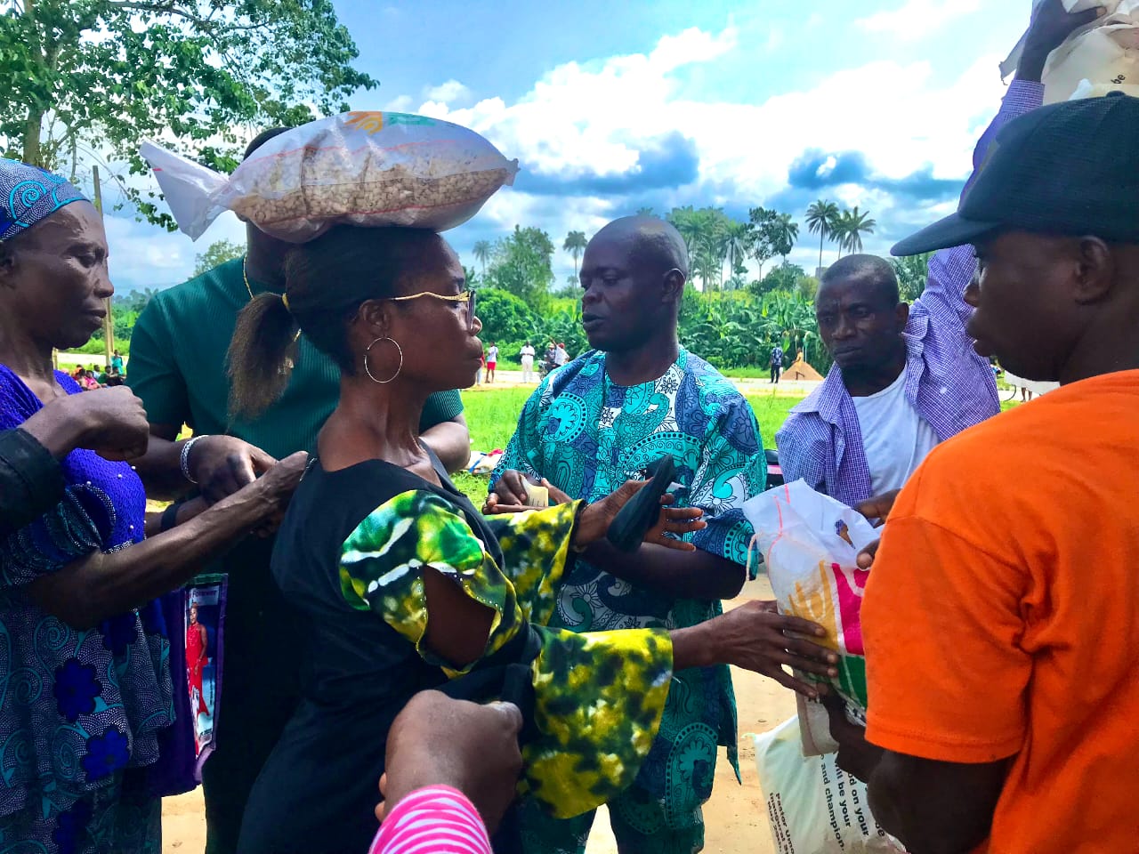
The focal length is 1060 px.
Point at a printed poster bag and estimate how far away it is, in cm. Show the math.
Location: (819, 574)
Edges: (787, 485), (865, 724)
Span in the image = √((865 − 787)² + (724 − 485)²) = 251 px
Actual span ≈ 27.9 cm
Distance = focal length × actual span / span in the image = 1060 × 27.9 / 251 = 117.8 cm
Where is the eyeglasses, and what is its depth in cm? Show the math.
Location: (447, 300)
Edges: (387, 297), (474, 308)
Span in the image = √((474 − 387)² + (308 − 297)²) = 88 px
Actual span ≈ 10.5 cm
Distance = focal length × actual span / span in the image = 1060 × 10.5 / 88 = 126.5 cm
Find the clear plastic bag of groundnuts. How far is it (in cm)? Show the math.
Location: (342, 177)
Edges: (164, 190), (516, 163)
Span in the image = √((516 − 164)² + (190 − 163)²) = 353 px
Actual span ≈ 38.7 cm
Distance = focal length × actual span / span in the image = 1060 × 38.7 / 353 = 116.2 cm
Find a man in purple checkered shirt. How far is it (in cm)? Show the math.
Location: (899, 350)
Edges: (834, 495), (1053, 16)
Span in the image = √((1053 − 834)² + (495 − 16)²) = 527 px
Actual span ≈ 92.7 cm
Distance = focal length × actual span / span in the image = 1060 × 92.7 / 527 = 186.5 cm
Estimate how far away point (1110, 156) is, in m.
0.913
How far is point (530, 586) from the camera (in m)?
1.340
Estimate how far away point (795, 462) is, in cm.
187.6
